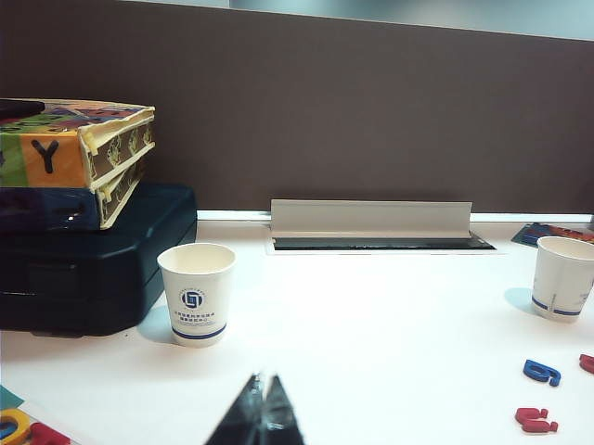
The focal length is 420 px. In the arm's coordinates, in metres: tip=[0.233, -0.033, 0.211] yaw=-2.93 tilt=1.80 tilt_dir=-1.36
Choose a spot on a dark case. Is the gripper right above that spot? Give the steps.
Dark case: pixel (84, 269)
Spot straight below the gripper: below the image
Error right in the image ~ -0.198 m
Error up in the image ~ 0.289 m
Image right, in the arm's axes = (cos(yaw), sin(yaw)) = (cos(-2.93), sin(-2.93)) = (-0.978, -0.210)
Image up, in the arm's axes = (-sin(yaw), cos(yaw)) = (0.210, -0.978)
Move = error right * image right + error up * image up = -0.198 * (-0.978, -0.210) + 0.289 * (0.210, -0.978) = (0.254, -0.241) m
Goal = tip + move = (0.233, -0.033) + (0.254, -0.241) = (0.487, -0.274) m
Distance to move = sqrt(0.254**2 + (-0.241)**2) = 0.350 m
Lined up (within 0.02 m)? 0.350 >= 0.02, so no
